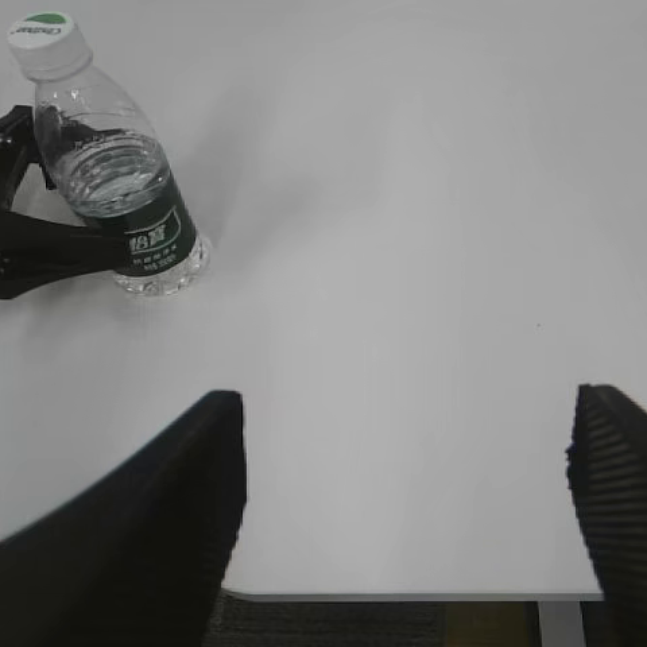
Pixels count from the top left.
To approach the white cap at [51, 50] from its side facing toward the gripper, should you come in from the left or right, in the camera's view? right
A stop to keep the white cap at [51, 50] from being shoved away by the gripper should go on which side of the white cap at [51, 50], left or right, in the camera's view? left
